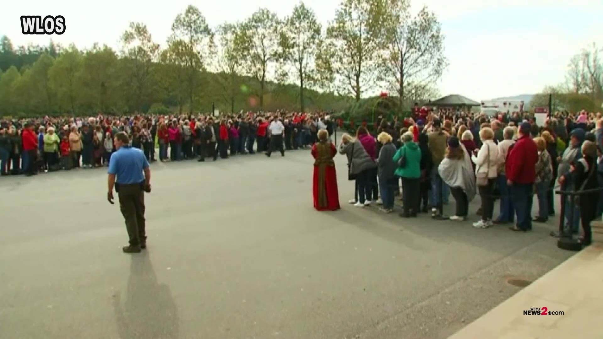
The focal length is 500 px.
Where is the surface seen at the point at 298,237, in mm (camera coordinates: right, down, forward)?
(-55, 1139, 8367)

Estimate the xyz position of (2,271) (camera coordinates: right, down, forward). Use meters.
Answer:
(-4.05, 1.38, 6.76)

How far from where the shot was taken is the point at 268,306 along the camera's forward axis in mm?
5461

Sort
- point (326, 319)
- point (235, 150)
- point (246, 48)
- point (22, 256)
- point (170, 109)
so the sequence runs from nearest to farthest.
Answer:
point (326, 319)
point (22, 256)
point (235, 150)
point (246, 48)
point (170, 109)

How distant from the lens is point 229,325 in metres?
5.01

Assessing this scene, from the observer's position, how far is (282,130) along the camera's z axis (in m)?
22.7

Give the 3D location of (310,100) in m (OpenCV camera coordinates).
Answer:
(0.95, -7.52, 54.75)

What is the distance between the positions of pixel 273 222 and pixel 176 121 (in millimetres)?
14184

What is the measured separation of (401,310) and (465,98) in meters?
62.1

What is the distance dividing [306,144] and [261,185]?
42.6 ft

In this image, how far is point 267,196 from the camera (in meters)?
12.2

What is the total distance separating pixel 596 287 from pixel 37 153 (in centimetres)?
1681

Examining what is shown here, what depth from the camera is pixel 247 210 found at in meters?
10.6

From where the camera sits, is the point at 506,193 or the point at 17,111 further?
the point at 17,111

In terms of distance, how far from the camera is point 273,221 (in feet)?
31.3

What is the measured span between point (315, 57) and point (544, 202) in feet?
136

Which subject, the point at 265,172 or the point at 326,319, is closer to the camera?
the point at 326,319

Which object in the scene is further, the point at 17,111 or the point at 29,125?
the point at 17,111

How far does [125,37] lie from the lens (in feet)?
185

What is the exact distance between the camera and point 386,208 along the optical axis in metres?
10.4

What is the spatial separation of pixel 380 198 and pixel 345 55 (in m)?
36.7

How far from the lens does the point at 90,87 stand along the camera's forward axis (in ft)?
206

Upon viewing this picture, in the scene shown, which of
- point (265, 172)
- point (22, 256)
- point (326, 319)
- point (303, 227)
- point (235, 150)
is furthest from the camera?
point (235, 150)
